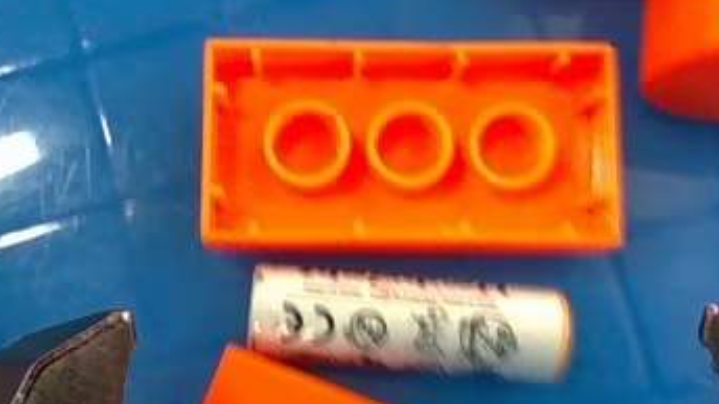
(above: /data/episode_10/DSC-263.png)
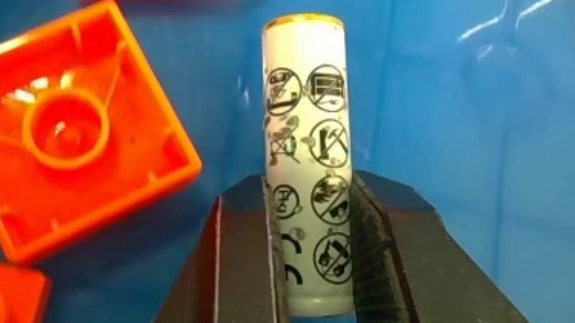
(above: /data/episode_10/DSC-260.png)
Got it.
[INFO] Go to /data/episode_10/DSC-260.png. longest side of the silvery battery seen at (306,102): 5.1 centimeters
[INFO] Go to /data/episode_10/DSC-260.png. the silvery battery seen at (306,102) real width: 1.4 centimeters
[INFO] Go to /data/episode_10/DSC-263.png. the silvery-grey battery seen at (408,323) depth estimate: 12.1 centimeters
